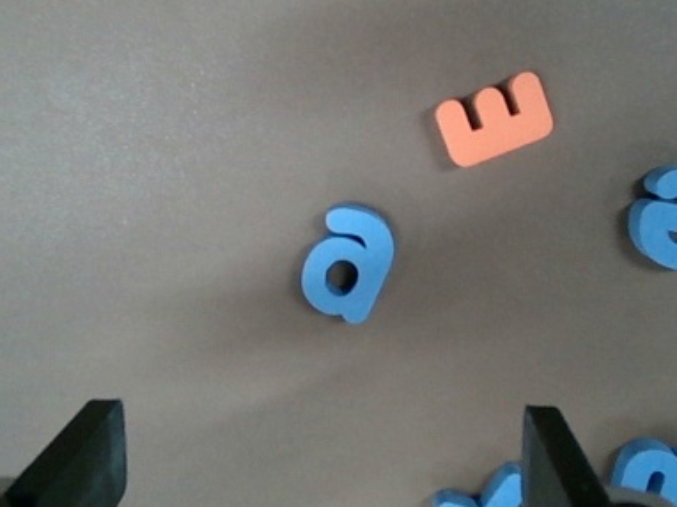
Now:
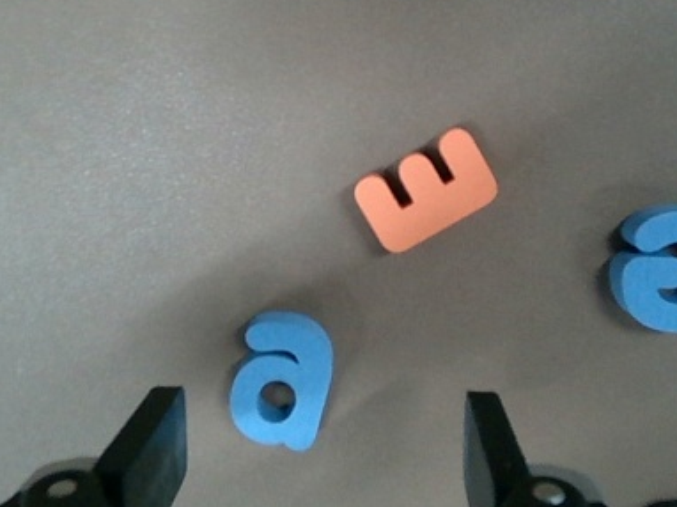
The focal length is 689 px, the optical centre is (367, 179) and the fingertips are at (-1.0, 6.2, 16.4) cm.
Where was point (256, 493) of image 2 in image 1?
[312, 356]
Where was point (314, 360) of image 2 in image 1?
[379, 247]
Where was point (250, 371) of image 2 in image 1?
[324, 248]
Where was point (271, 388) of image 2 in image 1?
[339, 266]
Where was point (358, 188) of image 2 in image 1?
[439, 109]
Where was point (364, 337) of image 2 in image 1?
[421, 236]
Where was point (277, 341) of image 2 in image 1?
[350, 226]
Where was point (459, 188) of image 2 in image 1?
[522, 121]
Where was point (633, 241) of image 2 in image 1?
[653, 189]
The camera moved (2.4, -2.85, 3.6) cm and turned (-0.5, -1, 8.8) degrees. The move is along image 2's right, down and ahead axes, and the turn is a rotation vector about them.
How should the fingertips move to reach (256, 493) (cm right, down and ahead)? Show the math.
Same point in image 1: (312, 356)
Lens distortion: small
Corrected for the turn = (312, 356) rotated by (0.5, 1, -8.8) degrees = (351, 355)
Parallax in y = 355 − 493 = -138 px
Pixels from centre = 355 − 179 = 176 px
Depth = (focal length × move down − pixels from centre × move ahead) ÷ parallax = (689 × (-2.85) − 176 × 3.6) ÷ (-138) = (-1963.65 − 633.6) ÷ (-138) = -2597.25 ÷ (-138) = 18.8 cm
Right of the camera = (x − centre x) × depth ÷ focal length = (256 − 367) × 18.8 ÷ 689 = -3.0 cm
Down from the camera = (y − centre y) × depth ÷ focal length = (493 − 179) × 18.8 ÷ 689 = 8.6 cm
From the fingertips = (right, down, depth) − fingertips = (-3.0, 8.6, 18.8) − (-1.0, 6.2, 16.4) = (-2.0, 2.4, 2.4) cm
Between the fingers? no
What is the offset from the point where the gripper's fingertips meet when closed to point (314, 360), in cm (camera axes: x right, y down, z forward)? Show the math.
Same point in image 1: (379, 247)
Lens distortion: small
Corrected for the turn = (379, 247) rotated by (0.5, 1, -8.8) degrees = (401, 237)
Parallax in y = 237 − 360 = -123 px
Pixels from centre = 237 − 179 = 58 px
Depth = (focal length × move down − pixels from centre × move ahead) ÷ parallax = (689 × (-2.85) − 58 × 3.6) ÷ (-123) = (-1963.65 − 208.8) ÷ (-123) = -2172.45 ÷ (-123) = 17.7 cm
Right of the camera = (x − centre x) × depth ÷ focal length = (314 − 367) × 17.7 ÷ 689 = -1.4 cm
Down from the camera = (y − centre y) × depth ÷ focal length = (360 − 179) × 17.7 ÷ 689 = 4.6 cm
From the fingertips = (right, down, depth) − fingertips = (-1.4, 4.6, 17.7) − (-1.0, 6.2, 16.4) = (-0.4, -1.6, 1.3) cm
Between the fingers? maybe
